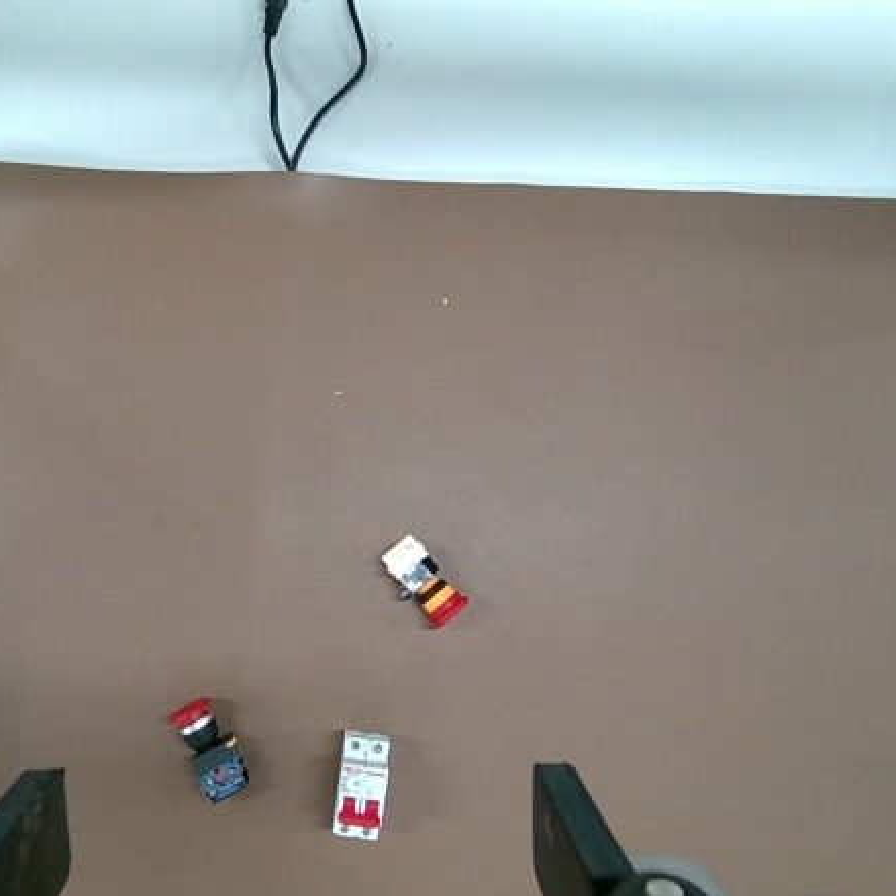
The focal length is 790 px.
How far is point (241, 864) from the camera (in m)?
0.650
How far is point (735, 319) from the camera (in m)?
0.702
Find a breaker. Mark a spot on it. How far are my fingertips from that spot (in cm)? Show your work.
Where the fingertips would meet: pixel (299, 780), depth ≈ 16.4 cm
Breaker: pixel (362, 784), depth ≈ 59.8 cm
Ahead = object depth − fingertip depth = 59.8 − 16.4 = 43.4 cm
Right of the fingertips ≈ 1.9 cm
Down from the fingertips ≈ 16.2 cm
Total distance = √(ahead² + right² + down²) = √(43.4² + 1.9² + 16.2²) = 46.4 cm
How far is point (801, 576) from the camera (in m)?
0.677
